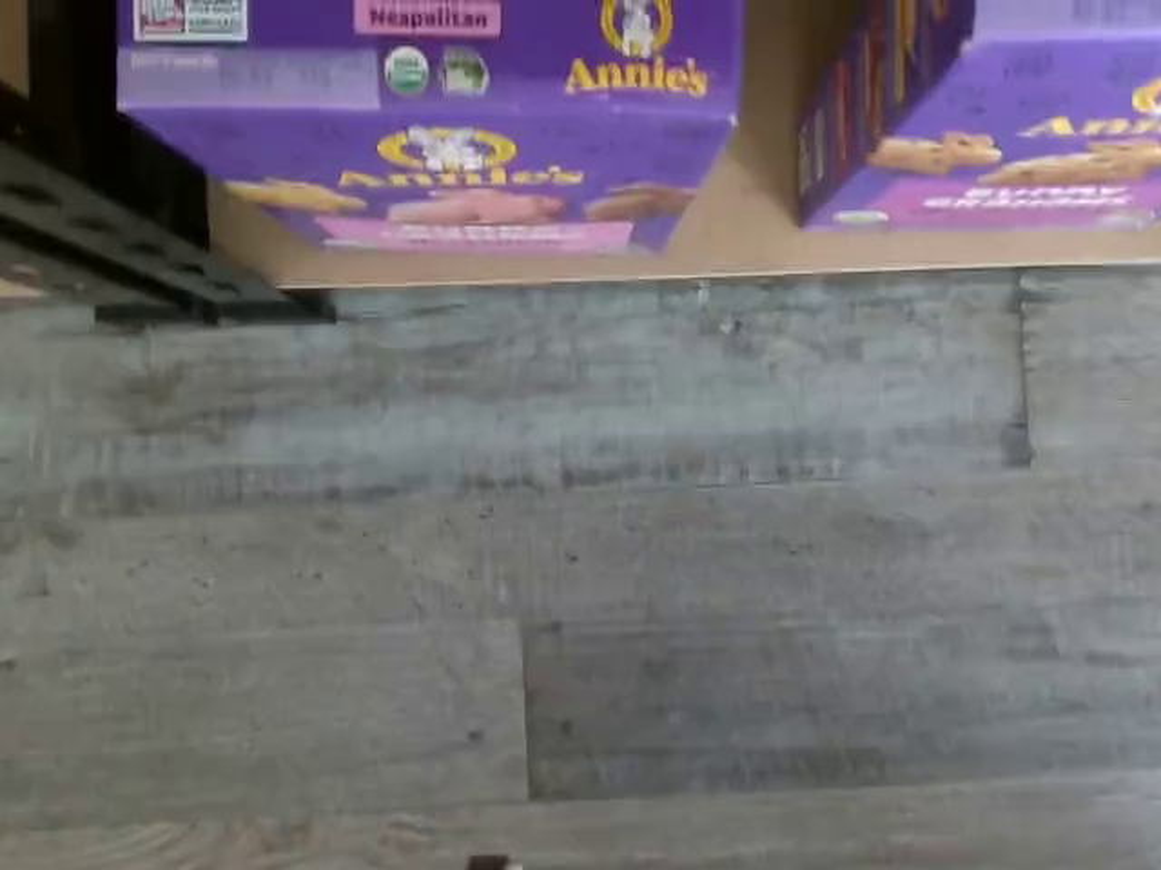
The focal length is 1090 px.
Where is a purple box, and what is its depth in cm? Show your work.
Position in the image: (392, 125)
Edge pixels: (147, 126), (731, 126)
Size in the image = 731 - 147 = 584 px
Actual size ≈ 13.4 cm
Depth = focal length · actual size / size in the image = 1090 · 13.4 / 584 = 25.0 cm
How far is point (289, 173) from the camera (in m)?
0.296
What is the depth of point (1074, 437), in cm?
51.1
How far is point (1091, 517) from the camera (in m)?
0.510
